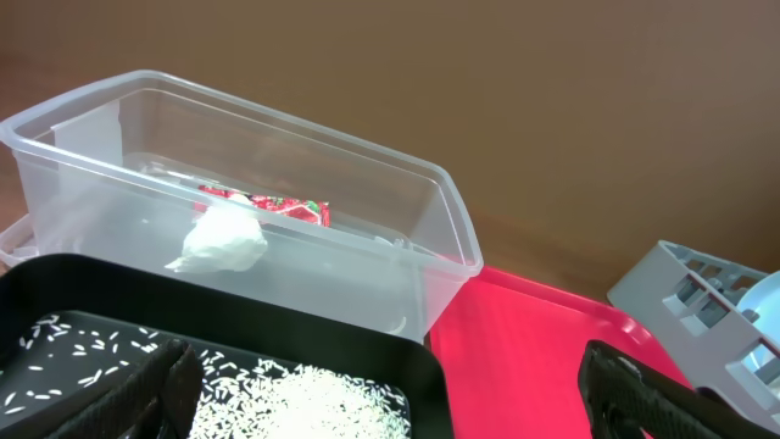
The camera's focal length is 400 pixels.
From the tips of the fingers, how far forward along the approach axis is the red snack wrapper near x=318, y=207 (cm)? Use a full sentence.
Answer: The forward offset of the red snack wrapper near x=318, y=207 from the gripper's fingertips along the gripper's axis is 32.0cm.
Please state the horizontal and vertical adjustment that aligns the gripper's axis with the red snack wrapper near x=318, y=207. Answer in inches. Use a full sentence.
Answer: The sideways and vertical offset from the gripper's axis to the red snack wrapper near x=318, y=207 is 3.1in to the left and 4.1in down.
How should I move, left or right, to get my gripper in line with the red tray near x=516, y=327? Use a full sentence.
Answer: To center on the red tray near x=516, y=327, the arm must translate right.
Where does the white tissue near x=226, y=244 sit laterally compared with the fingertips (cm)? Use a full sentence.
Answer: The side-to-side move that centers the gripper on the white tissue near x=226, y=244 is 10.7cm to the left.
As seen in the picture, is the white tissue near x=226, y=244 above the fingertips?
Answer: Yes.
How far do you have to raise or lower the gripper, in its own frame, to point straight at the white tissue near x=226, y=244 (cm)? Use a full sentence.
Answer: For the arm to point straight at the white tissue near x=226, y=244, its up/down shift in gripper coordinates is 5.5cm down.
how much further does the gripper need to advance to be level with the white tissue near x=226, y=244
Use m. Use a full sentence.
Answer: Measured along the approach axis, the fingertips are short of the white tissue near x=226, y=244 by 0.153m.
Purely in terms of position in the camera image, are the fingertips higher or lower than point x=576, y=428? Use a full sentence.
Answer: The fingertips are higher in the camera image.
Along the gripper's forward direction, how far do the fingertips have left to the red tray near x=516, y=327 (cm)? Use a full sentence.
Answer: In the gripper's forward direction, the gap from the tips to the red tray near x=516, y=327 measures 25.0cm.
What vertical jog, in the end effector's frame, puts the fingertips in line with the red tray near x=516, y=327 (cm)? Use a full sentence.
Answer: The up/down move of the end effector in its own frame that lines it up with the red tray near x=516, y=327 is 20.8cm down.
